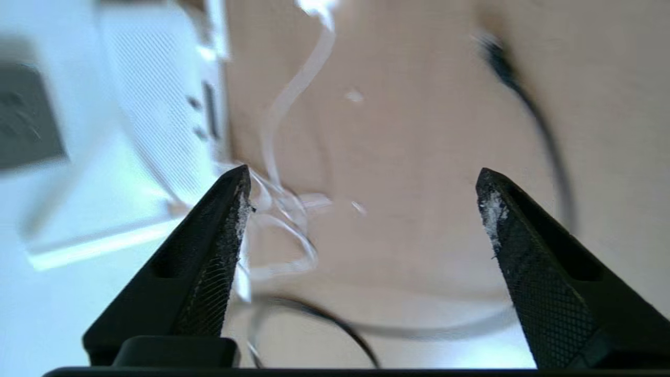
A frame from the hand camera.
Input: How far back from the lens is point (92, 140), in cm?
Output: 37.2 cm
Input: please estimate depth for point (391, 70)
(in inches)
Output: 11.5 in
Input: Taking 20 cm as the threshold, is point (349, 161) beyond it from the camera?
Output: yes
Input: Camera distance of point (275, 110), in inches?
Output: 13.7 in
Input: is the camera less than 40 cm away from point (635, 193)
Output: yes
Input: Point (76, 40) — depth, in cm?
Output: 33.9 cm
